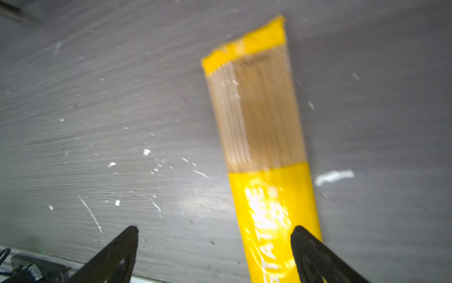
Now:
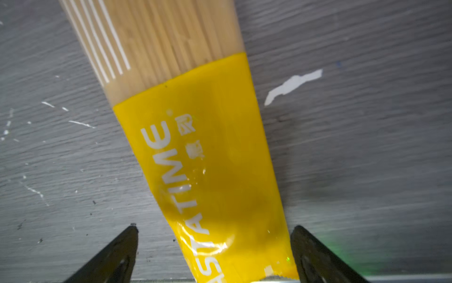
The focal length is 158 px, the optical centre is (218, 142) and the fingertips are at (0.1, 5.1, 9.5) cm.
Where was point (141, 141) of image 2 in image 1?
[245, 194]
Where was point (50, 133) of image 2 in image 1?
[181, 175]
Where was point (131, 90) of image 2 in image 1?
[245, 169]
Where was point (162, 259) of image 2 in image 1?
[225, 276]
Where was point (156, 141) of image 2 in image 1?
[254, 196]
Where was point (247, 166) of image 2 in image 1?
[304, 221]
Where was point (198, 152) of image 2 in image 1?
[278, 208]
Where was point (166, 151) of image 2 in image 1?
[258, 203]
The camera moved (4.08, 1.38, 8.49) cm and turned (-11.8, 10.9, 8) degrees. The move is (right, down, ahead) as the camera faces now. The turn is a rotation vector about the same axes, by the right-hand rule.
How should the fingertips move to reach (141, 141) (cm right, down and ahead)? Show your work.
In image 1: (245, 194)
Lens distortion: small
With the camera's turn undone = (245, 194) rotated by (11.8, -10.9, -8) degrees = (219, 157)
Parallax in x = 219 - 141 = 78 px
Pixels from centre = 219 - 218 = 1 px
Depth = (focal length * move right - pixels from centre * move ahead) / parallax = (158 * 4.08 - 1 * 8.49) / 78 = (644.64 - 8.49) / 78 = 636.15 / 78 = 8.2 cm
Right of the camera = (x - centre x) * depth / focal length = (141 - 218) * 8.2 / 158 = -4.0 cm
Down from the camera = (y - centre y) * depth / focal length = (141 - 142) * 8.2 / 158 = -0.1 cm
Offset = (right, down, depth) - fingertips = (-4.0, -0.1, 8.2) - (0.1, 5.1, 9.5) = (-4.1, -5.2, -1.3) cm
Would closing now pinch that exact spot? no
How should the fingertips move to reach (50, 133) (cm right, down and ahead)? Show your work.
In image 1: (181, 175)
Lens distortion: small
With the camera's turn undone = (181, 175) rotated by (11.8, -10.9, -8) degrees = (152, 150)
Parallax in x = 152 - 50 = 102 px
Pixels from centre = 152 - 218 = -66 px
Depth = (focal length * move right - pixels from centre * move ahead) / parallax = (158 * 4.08 - (-66) * 8.49) / 102 = (644.64 - (-560.34)) / 102 = 1204.98 / 102 = 11.8 cm
Right of the camera = (x - centre x) * depth / focal length = (50 - 218) * 11.8 / 158 = -12.5 cm
Down from the camera = (y - centre y) * depth / focal length = (133 - 142) * 11.8 / 158 = -0.7 cm
Offset = (right, down, depth) - fingertips = (-12.5, -0.7, 11.8) - (0.1, 5.1, 9.5) = (-12.6, -5.8, 2.3) cm
Would closing now pinch that exact spot? no
